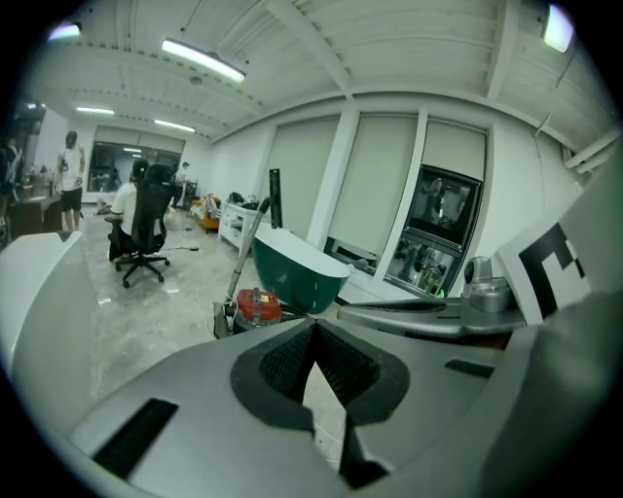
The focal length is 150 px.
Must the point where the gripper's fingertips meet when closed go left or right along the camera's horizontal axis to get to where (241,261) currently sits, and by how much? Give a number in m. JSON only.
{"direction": "left", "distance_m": 0.361}

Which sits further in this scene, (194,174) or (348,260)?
(194,174)

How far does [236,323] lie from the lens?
28.71 inches

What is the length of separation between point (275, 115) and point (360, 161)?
2.152 m

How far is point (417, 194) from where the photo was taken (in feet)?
4.626

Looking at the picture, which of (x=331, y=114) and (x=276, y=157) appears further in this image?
(x=276, y=157)

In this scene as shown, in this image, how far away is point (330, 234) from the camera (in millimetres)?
1991

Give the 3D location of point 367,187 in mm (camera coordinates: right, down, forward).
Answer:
(652, -737, 1668)

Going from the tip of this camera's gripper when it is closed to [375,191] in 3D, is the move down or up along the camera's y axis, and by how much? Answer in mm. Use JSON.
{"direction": "up", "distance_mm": 726}

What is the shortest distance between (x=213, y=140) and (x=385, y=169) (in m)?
5.636

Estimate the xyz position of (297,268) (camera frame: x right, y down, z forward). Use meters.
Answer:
(-0.149, 0.194, 1.311)

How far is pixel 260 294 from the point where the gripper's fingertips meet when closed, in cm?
87.9

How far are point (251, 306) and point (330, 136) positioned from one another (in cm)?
236.6

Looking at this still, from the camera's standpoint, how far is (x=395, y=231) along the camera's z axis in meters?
1.370

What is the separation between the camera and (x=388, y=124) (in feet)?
4.654

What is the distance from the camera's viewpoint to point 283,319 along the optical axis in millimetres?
934

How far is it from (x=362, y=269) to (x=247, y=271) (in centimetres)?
152.8

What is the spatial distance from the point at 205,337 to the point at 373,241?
1.849 m

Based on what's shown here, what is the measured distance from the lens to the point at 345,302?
170.9 centimetres

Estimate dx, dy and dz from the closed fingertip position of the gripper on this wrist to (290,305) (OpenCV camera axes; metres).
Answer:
(-0.255, 0.567, 1.379)

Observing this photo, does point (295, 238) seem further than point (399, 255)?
Yes

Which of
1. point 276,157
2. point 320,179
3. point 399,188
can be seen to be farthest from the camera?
point 276,157

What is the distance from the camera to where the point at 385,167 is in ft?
4.987

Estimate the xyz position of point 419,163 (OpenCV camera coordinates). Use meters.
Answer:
(1.057, -0.843, 1.181)

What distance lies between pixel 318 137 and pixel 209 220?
2596 mm

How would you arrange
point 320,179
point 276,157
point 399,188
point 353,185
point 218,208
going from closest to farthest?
point 399,188 < point 353,185 < point 320,179 < point 276,157 < point 218,208

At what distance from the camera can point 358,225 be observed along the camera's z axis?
5.790 ft
